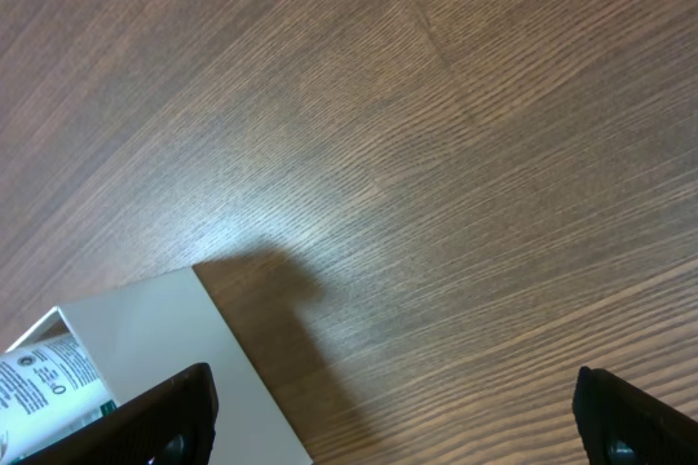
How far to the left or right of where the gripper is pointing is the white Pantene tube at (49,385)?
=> Left by 20.6 centimetres
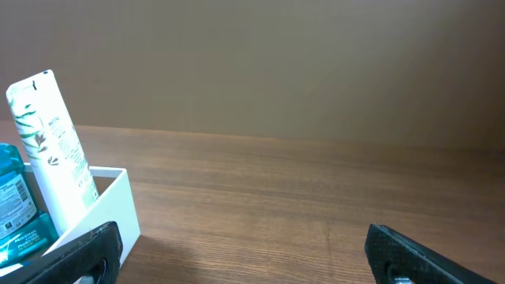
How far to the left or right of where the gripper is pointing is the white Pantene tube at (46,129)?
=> Left by 17.9 centimetres
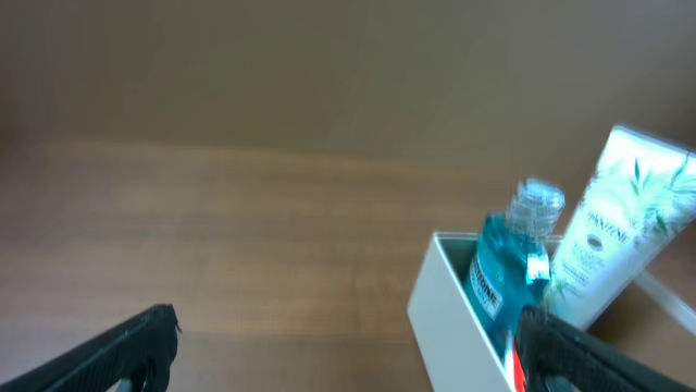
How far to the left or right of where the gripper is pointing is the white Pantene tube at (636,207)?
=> Right by 21.7 centimetres
